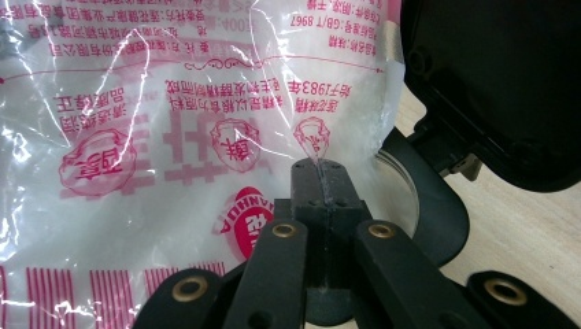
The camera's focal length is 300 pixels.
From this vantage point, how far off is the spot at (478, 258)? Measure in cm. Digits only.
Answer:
16.2
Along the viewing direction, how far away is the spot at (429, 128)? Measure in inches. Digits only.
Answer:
4.7
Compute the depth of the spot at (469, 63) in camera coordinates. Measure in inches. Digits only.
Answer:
3.6
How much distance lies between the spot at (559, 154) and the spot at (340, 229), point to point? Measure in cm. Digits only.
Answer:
6.0
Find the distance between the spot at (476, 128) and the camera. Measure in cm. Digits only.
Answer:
10.1
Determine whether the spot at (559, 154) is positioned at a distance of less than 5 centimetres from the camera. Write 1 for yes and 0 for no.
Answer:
0
